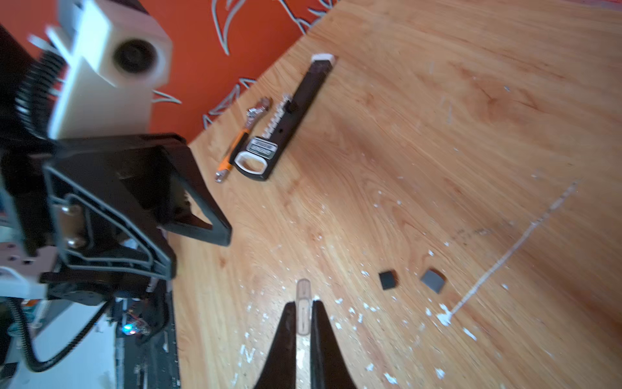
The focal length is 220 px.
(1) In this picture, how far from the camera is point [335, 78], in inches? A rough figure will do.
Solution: Maybe 17 in.
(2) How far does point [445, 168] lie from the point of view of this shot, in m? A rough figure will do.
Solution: 0.27 m, roughly.
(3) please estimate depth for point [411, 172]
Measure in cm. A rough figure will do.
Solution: Its depth is about 29 cm.
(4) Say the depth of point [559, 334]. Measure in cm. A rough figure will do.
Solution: Around 18 cm.
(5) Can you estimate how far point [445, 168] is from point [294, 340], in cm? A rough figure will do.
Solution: Around 27 cm.
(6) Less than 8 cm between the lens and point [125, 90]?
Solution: no
